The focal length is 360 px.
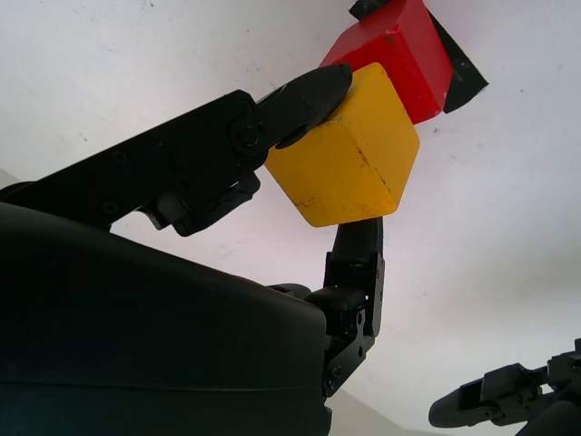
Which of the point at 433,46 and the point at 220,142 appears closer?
the point at 220,142

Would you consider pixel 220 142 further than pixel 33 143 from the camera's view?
No

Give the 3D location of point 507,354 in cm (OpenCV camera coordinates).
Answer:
(24.1, 15.6, 40.5)

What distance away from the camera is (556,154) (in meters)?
0.218

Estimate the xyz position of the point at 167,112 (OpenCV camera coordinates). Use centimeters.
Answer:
(-11.8, -9.7, 32.2)

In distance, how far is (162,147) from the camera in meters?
0.078

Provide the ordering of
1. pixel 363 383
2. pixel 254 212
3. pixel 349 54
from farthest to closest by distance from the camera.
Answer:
pixel 363 383 → pixel 254 212 → pixel 349 54

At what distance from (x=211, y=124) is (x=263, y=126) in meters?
0.014

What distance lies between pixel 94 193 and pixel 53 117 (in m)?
0.413

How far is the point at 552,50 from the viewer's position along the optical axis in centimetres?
18.0

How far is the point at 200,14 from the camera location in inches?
9.39

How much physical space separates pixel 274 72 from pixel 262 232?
20.9 cm

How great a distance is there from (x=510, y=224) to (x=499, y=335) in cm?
17.7

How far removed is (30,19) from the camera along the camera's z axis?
0.296 m

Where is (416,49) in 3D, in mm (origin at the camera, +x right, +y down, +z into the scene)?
(53, -76, 159)

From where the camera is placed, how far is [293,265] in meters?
0.455

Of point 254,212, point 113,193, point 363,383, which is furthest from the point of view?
point 363,383

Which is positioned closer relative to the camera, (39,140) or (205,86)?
(205,86)

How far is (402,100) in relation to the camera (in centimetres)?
16.9

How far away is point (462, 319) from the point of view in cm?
39.4

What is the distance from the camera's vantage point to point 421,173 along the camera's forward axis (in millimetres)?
274

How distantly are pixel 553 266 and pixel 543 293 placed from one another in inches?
1.61

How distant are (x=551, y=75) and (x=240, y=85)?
0.199 metres
